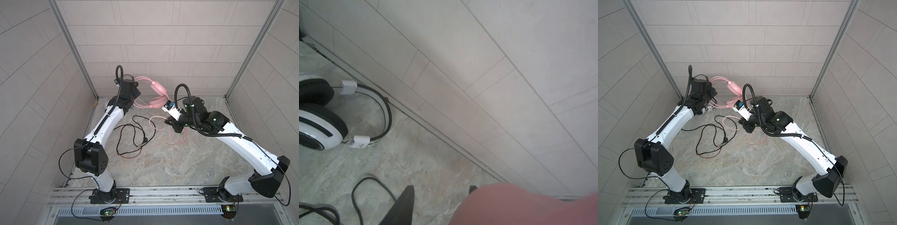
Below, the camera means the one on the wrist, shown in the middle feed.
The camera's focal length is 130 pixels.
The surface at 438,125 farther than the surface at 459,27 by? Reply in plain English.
23.9 centimetres, approximately.
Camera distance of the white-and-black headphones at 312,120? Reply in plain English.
Maybe 20.9 centimetres.
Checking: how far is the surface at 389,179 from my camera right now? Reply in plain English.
Roughly 32.6 centimetres.
